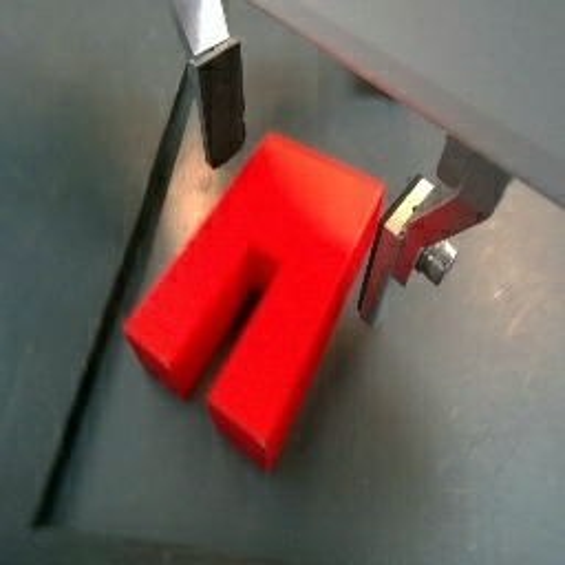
### What is the depth value of point (x=71, y=237)? [centimetres] Reply in plain English.
14.4 cm.

### How much distance separates the camera from point (x=98, y=23)? [centimetres] Reply in plain English.
I'd say 19.0 cm.

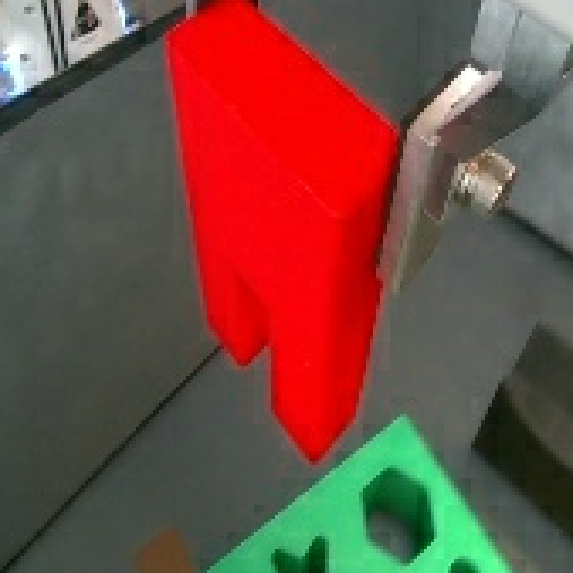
### What is the depth value of point (x=188, y=534)? [centimetres] Reply in plain English.
40.9 cm.

### How much distance separates the camera from point (x=110, y=49)? [centimetres] Reply in plain English.
I'd say 44.8 cm.

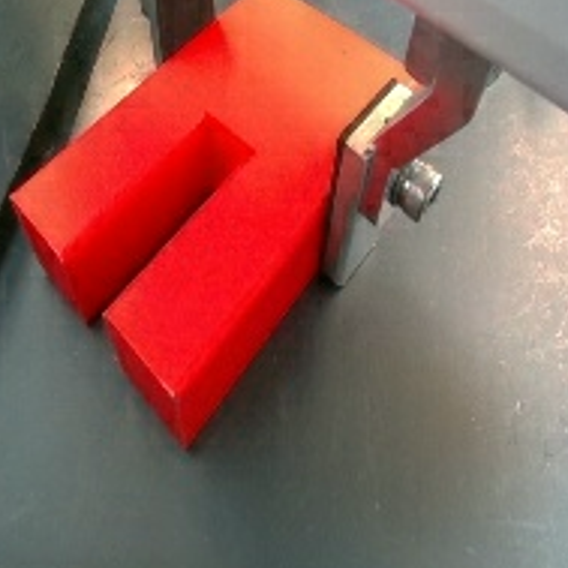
### What is the depth value of point (x=220, y=256)? [centimetres] Reply in plain English.
11.6 cm.

### How much distance separates the camera from point (x=509, y=470)? [centimetres] Reply in plain English.
I'd say 11.5 cm.

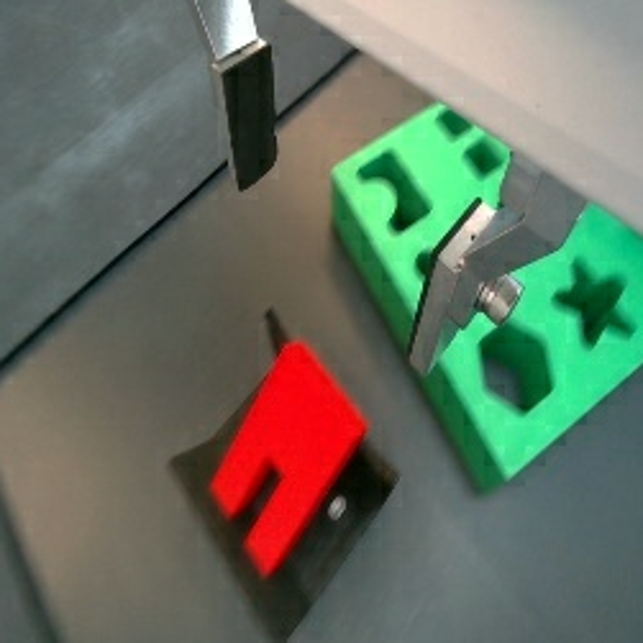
### What is the depth value of point (x=436, y=477)? [centimetres] Reply in plain English.
30.7 cm.

### How much distance separates the camera from point (x=170, y=283)? [centimetres] Reply in plain English.
I'd say 37.2 cm.

